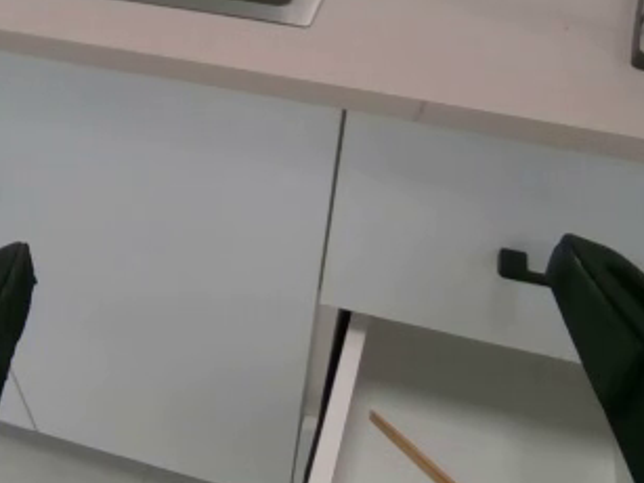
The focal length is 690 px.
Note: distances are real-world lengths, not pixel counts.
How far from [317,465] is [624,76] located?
1.204ft

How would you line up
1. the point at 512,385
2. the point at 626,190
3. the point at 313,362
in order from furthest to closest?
1. the point at 512,385
2. the point at 313,362
3. the point at 626,190

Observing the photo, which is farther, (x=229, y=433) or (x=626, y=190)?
(x=229, y=433)

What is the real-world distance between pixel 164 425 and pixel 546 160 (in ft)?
1.842

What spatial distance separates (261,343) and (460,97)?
328 millimetres

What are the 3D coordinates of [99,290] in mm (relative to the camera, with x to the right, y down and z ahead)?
(-229, 50, 674)

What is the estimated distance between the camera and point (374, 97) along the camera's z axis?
1.508ft

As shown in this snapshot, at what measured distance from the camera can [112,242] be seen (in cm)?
62.3

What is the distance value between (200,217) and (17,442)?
674 millimetres

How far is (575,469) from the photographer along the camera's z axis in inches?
28.71

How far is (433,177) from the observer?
509mm

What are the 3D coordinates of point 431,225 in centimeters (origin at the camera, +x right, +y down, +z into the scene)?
(8.1, -1.1, 54.0)

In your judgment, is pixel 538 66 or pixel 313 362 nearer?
pixel 538 66

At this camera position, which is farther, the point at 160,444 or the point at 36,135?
the point at 160,444

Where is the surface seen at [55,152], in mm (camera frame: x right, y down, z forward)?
(-227, -76, 563)

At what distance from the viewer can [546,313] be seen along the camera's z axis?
22.72 inches

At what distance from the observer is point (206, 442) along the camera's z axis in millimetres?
826

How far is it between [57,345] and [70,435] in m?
0.207

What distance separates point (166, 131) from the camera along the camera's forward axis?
526 millimetres

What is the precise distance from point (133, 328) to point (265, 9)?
35.7cm

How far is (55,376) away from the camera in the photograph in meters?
0.804

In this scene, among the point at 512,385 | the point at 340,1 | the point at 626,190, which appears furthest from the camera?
the point at 512,385

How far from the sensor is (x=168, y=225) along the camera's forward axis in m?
0.593
